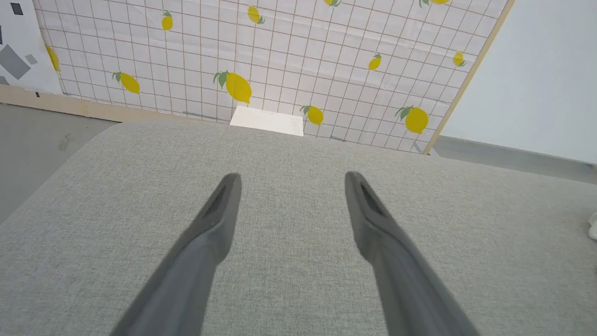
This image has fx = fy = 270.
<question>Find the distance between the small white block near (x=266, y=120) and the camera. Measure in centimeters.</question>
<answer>76.9 cm</answer>
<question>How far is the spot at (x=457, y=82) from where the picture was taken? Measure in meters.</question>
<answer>0.769 m</answer>
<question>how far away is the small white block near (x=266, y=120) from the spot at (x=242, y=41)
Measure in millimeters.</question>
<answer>220 mm</answer>
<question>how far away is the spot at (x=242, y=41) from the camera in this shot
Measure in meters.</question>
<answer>0.686 m</answer>
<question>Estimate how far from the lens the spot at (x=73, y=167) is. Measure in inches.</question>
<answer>9.9 in</answer>
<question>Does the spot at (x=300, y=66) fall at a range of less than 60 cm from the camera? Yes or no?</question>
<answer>no</answer>
